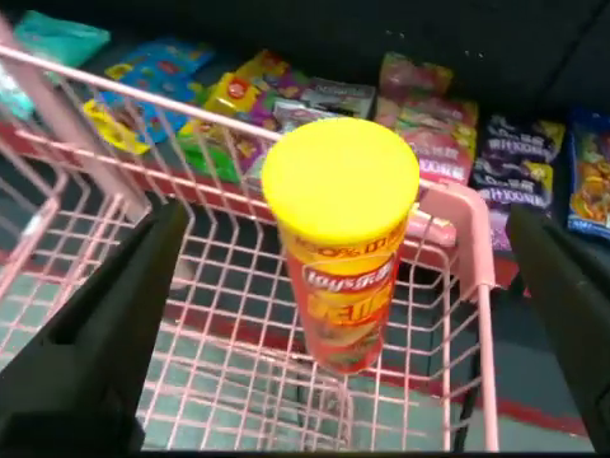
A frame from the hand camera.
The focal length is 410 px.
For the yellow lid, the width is 0.069 meters.
